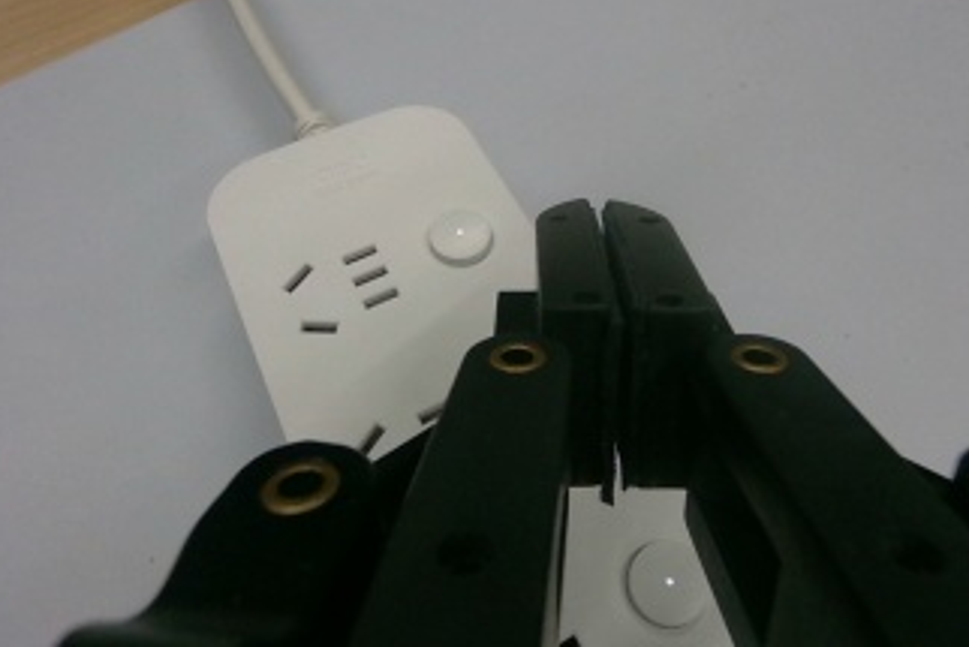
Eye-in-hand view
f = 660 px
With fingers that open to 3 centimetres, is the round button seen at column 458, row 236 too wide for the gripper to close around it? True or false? False.
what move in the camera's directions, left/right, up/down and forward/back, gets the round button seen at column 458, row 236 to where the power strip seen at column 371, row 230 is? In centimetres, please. 2.0 centimetres left / 0.2 centimetres up / 0.2 centimetres forward.
